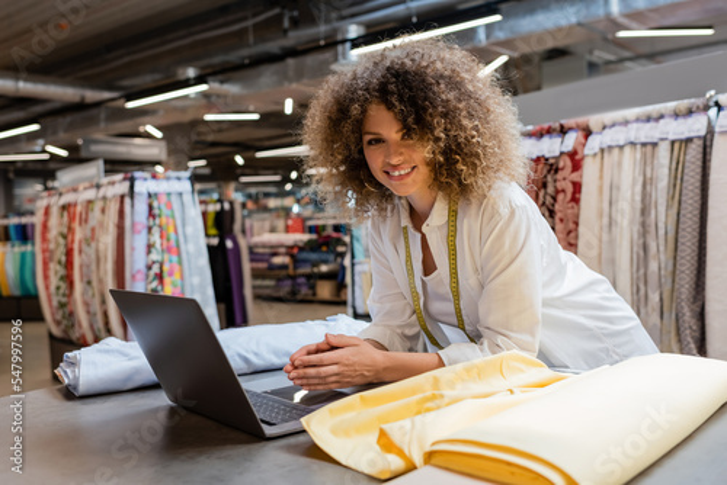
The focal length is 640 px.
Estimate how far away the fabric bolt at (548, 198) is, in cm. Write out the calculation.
Edge pixels: (554, 157), (551, 228)
True span ≈ 36.7 cm
Span in pixels = √((554 - 551)² + (228 - 157)²) = 71 px
Depth = focal length × true span / span in pixels = 640 × 36.7 / 71 = 330.8 cm
